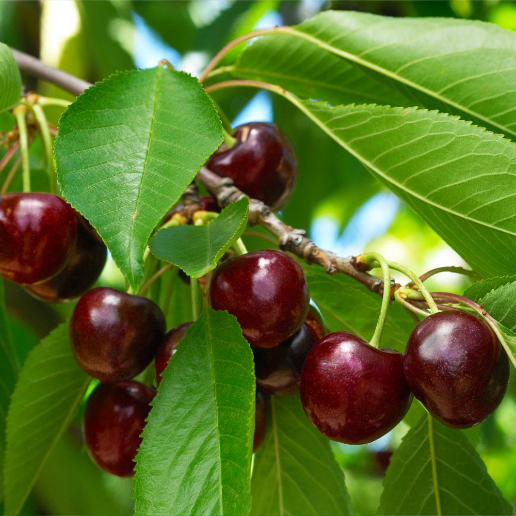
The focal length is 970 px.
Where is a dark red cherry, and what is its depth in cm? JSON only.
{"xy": [456, 367], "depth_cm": 21.2}
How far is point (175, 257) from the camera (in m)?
0.231
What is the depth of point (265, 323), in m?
0.233
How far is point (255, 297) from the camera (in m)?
0.233
